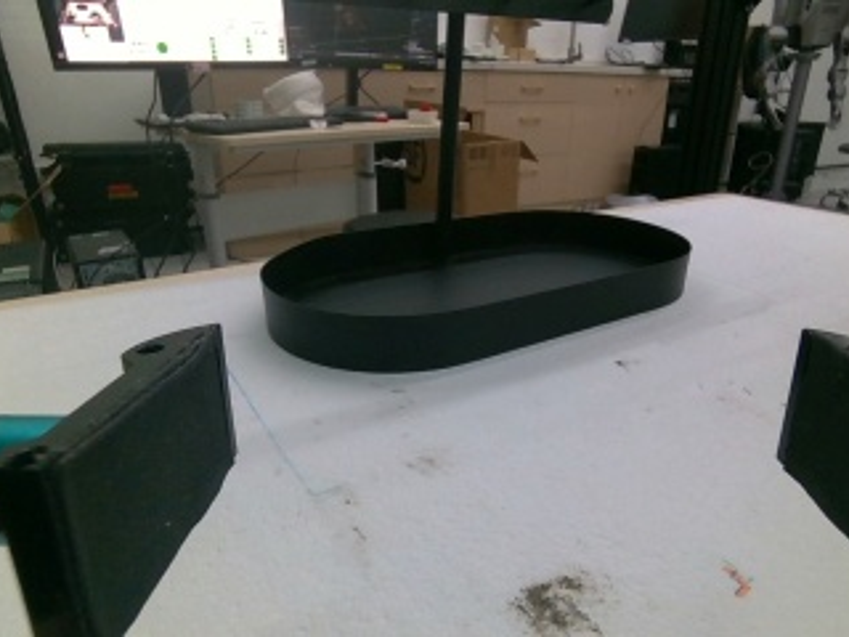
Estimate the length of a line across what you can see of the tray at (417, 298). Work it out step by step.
Physical span ~ 25.3 cm
Opposite edges: (265, 316), (687, 264)
Span in pixels = sqrt((687 - 265)**2 + (316 - 264)**2) = 425 px
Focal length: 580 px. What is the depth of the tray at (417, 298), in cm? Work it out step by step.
Depth = focal length * physical span / span in pixels = 580 * 25.3 / 425 = 34.5 cm
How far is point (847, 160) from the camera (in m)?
3.62
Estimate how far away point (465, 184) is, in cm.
225.0
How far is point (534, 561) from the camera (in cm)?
16.8
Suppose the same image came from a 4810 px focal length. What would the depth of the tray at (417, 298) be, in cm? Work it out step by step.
Depth = focal length * physical span / span in pixels = 4810 * 25.3 / 425 = 286.3 cm
